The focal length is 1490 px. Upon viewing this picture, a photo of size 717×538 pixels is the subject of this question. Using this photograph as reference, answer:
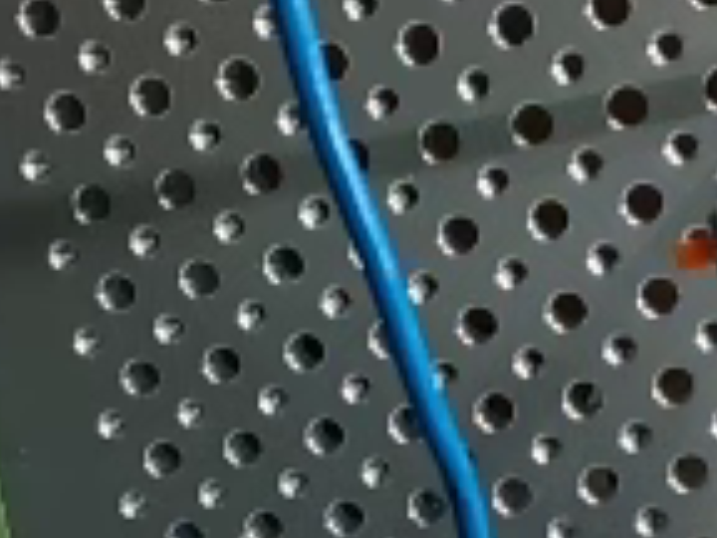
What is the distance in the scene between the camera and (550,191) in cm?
31.6

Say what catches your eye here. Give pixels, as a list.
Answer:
- thin glossy blue cable [360, 216]

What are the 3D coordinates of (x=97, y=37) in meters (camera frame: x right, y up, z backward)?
(-0.055, 0.049, -0.335)

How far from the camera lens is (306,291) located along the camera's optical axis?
0.335m

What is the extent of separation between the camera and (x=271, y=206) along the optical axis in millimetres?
333

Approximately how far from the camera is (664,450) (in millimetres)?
320

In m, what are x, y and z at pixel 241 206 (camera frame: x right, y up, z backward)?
(-0.025, 0.013, -0.334)

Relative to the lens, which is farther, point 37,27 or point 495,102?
point 37,27

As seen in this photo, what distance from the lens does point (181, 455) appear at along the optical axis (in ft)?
1.165

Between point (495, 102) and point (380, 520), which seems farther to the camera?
point (380, 520)

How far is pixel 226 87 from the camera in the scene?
33.2 centimetres

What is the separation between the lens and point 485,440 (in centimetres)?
33.1

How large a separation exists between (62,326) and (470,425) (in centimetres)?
9.7

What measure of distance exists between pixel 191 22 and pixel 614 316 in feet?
0.356

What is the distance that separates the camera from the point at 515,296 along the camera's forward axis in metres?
0.322

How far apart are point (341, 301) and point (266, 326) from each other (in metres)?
0.018

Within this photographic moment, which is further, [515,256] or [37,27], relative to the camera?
[37,27]

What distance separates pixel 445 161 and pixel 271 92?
40 mm
